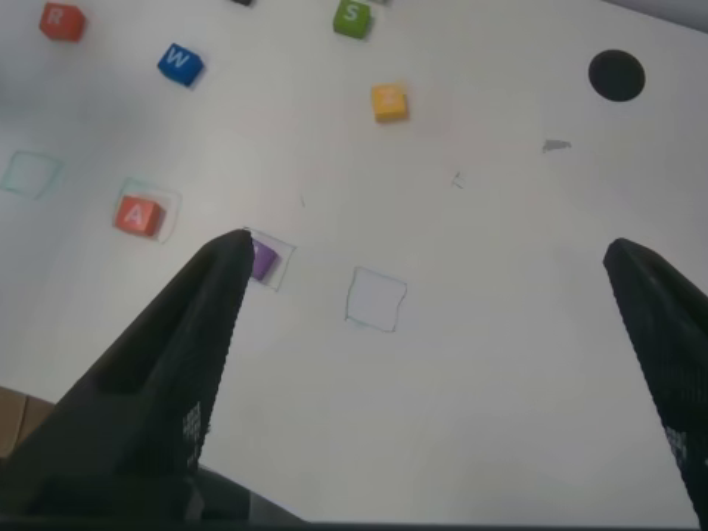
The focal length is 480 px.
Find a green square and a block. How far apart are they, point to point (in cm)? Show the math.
Green square: at (351, 21), depth ≈ 47.0 cm
Block: at (180, 64), depth ≈ 45.4 cm
Offset in the image plane ≈ 16.9 cm
Depth offset = 47.0 - 45.4 = 1.6 cm
Distance = √(offset in the image plane² + depth offset²) = √(16.9² + 1.6²) = 17.0 cm
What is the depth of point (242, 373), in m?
0.420
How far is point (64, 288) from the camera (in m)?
0.427
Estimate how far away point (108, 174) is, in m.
0.448
